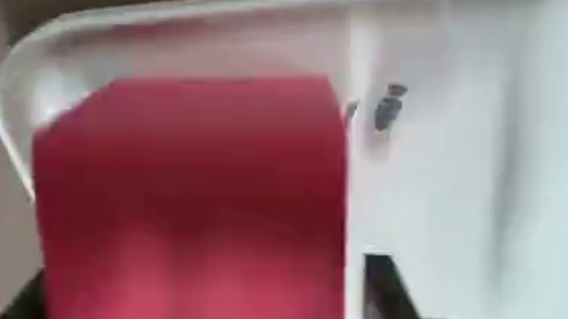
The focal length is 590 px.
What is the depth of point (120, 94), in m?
0.146
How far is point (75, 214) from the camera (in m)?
0.109
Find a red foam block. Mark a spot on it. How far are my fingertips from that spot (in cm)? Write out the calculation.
Where the fingertips would meet: pixel (225, 272), depth ≈ 15.6 cm
Red foam block: pixel (193, 234), depth ≈ 11.0 cm
Forward = object depth − fingertip depth = 11.0 − 15.6 = -4.6 cm
Right of the fingertips ≈ -0.3 cm
Down from the fingertips ≈ -2.2 cm
Distance = √(forward² + right² + down²) = √((-4.6)² + (-0.3)² + (-2.2)²) = 5.1 cm
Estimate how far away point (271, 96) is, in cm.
14.1
